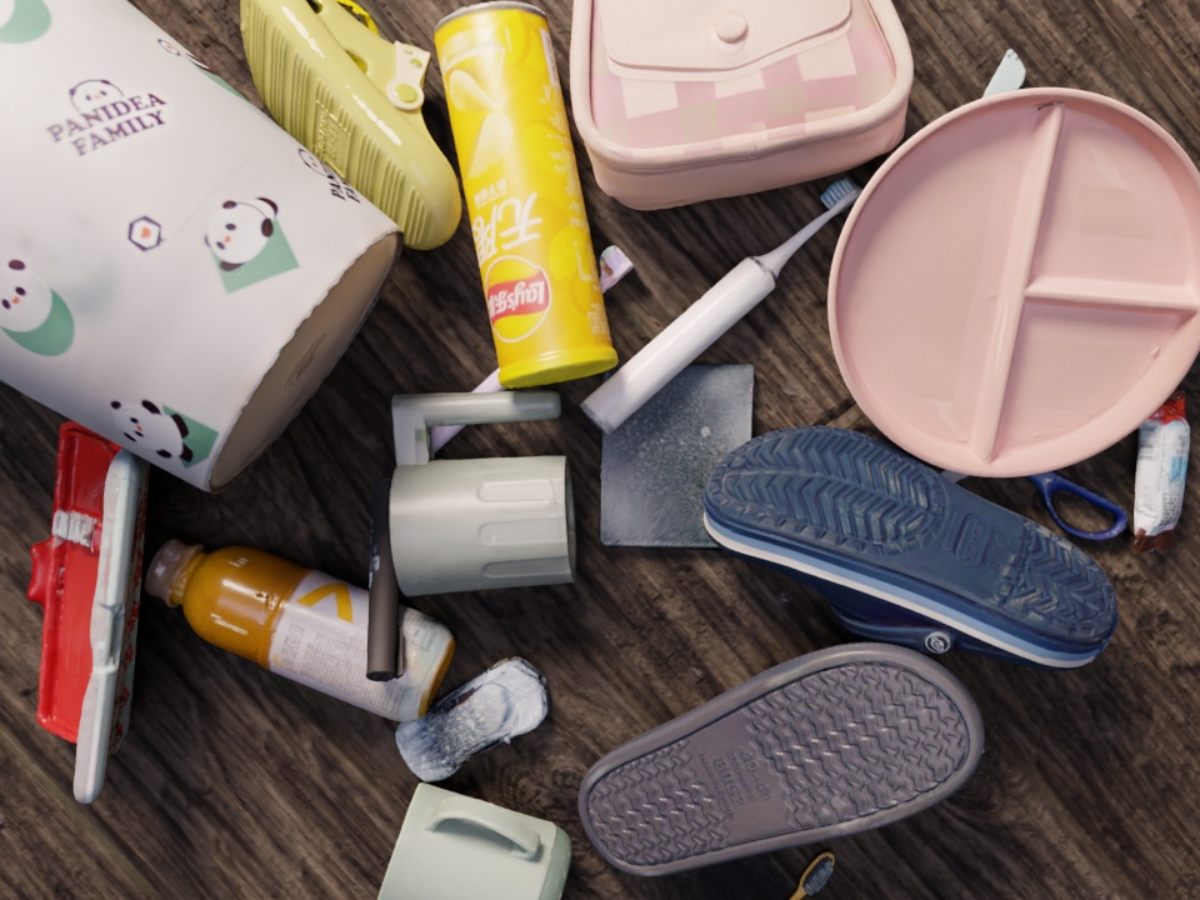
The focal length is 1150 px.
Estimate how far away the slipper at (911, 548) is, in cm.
70.2
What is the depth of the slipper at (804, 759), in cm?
72.6
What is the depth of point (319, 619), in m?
0.684
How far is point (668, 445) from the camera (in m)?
0.722
